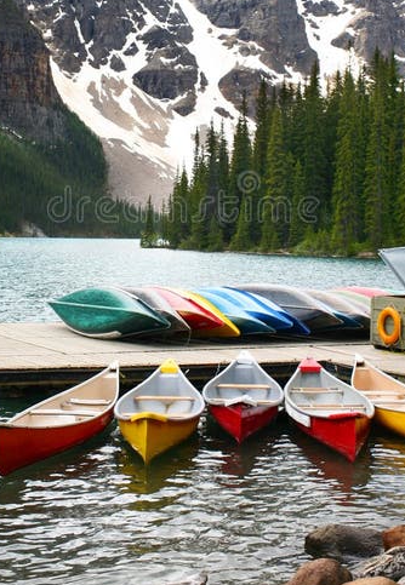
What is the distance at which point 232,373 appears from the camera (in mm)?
21150

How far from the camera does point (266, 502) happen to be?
573 inches

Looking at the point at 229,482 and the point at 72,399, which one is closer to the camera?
the point at 229,482

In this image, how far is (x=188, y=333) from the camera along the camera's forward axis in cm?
2776

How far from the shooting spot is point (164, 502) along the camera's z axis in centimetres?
1452

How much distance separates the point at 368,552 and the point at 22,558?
170 inches

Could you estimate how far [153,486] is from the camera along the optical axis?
50.6ft

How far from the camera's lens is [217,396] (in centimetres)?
1985

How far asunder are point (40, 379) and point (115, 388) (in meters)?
2.52

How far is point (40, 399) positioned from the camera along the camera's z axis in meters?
21.5

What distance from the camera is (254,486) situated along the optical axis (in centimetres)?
1550

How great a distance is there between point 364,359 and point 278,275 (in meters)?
49.7

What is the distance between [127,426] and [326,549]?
606 cm

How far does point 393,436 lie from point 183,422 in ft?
14.6

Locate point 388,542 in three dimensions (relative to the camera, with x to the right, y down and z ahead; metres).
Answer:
(2.32, 3.09, 11.81)

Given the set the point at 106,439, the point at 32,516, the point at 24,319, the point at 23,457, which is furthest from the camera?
the point at 24,319

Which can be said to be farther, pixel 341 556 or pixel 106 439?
pixel 106 439

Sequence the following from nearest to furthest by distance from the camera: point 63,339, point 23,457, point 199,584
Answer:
point 199,584
point 23,457
point 63,339

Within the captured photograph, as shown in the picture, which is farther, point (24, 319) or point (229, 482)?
point (24, 319)

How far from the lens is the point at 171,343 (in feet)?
91.5

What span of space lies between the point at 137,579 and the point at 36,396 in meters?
11.1

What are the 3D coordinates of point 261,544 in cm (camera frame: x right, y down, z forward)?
(77, 331, 1252)

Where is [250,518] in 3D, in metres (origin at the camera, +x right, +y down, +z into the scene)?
(0.69, 3.25, 13.62)
